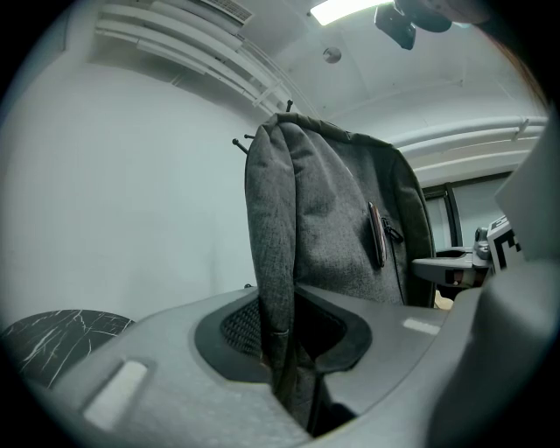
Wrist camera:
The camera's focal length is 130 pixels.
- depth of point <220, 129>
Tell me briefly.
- Approximately 1.092 m.
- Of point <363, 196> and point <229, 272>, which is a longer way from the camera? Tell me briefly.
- I'd go with point <229, 272>.
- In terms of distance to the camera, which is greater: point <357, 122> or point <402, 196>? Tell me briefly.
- It would be point <357, 122>.
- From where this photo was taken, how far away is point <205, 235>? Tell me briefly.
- 0.888 m, roughly.
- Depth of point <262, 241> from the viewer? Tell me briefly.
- 0.094 m from the camera.
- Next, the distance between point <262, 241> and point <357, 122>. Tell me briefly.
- Roughly 2.288 m in a straight line.
